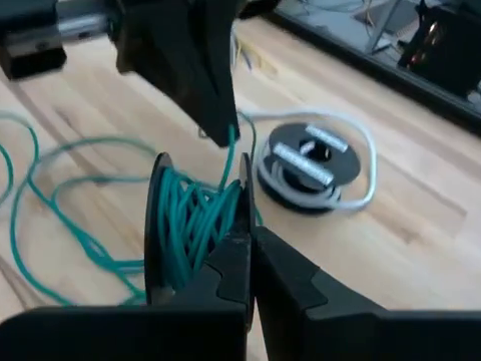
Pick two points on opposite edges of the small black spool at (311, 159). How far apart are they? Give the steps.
Actual size ≈ 6.4 cm
Opposite edges: (268, 142), (355, 177)
Size in pixels = √((355 − 268)² + (177 − 142)²) = 94 px
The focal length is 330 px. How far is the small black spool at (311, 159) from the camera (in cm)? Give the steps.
Distance = focal length × actual size / size in pixels = 330 × 6.4 / 94 = 22.5 cm
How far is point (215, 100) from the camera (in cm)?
17.8
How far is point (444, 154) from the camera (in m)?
0.322
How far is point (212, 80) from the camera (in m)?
0.177
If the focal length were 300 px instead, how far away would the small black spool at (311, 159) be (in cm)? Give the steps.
Distance = focal length × actual size / size in pixels = 300 × 6.4 / 94 = 20.4 cm
